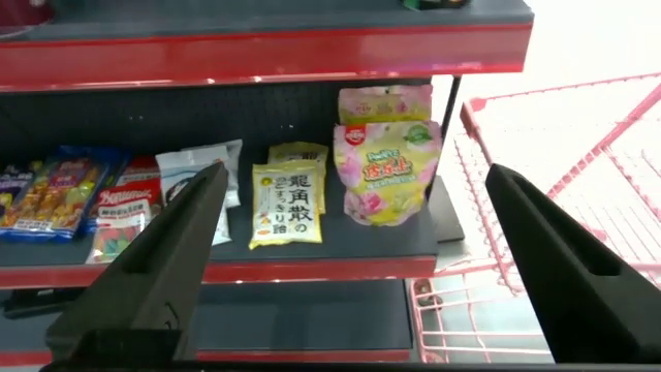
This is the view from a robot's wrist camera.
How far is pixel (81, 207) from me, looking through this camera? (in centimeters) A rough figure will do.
66 centimeters
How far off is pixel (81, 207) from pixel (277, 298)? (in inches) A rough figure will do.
21 inches
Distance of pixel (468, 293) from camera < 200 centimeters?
yes
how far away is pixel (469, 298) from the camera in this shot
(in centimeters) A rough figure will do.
113 centimeters
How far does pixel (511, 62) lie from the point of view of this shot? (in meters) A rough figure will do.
0.28 meters
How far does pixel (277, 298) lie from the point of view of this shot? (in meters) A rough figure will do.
0.95 meters
